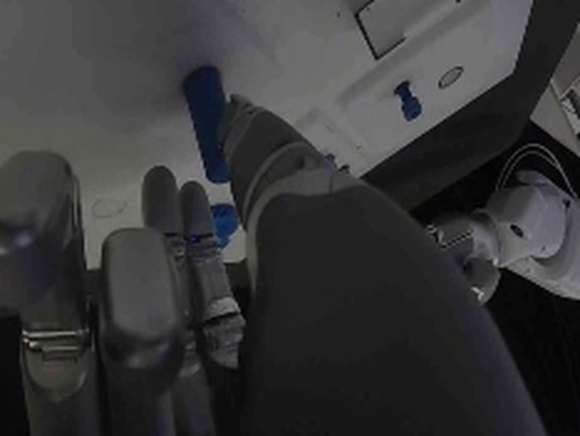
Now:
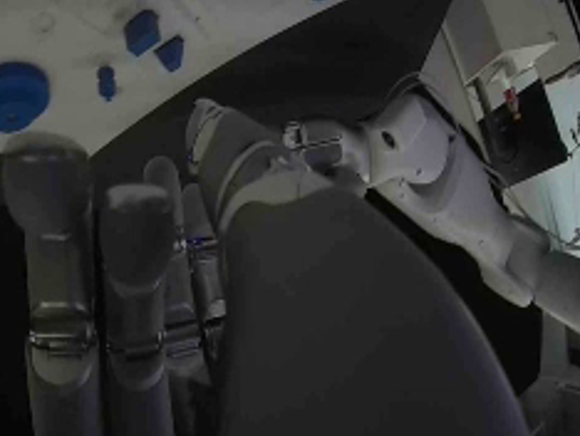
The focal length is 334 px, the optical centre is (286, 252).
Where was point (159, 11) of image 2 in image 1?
[336, 153]
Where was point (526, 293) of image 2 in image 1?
out of view
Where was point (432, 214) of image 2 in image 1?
[557, 279]
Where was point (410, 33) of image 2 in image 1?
[522, 101]
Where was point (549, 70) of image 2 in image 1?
out of view
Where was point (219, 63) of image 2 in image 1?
[370, 171]
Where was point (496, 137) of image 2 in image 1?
out of view
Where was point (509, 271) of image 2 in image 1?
out of view
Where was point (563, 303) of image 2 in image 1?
out of view
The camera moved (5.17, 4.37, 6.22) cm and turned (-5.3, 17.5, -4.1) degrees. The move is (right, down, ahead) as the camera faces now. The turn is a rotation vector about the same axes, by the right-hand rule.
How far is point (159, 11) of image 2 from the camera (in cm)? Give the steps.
Same point in image 1: (336, 153)
Lens distortion: too large to triangulate
Depth ≈ 19.8 cm
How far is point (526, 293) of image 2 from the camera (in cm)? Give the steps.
Same point in image 1: out of view, so can't triangulate
Depth ≈ 45.9 cm
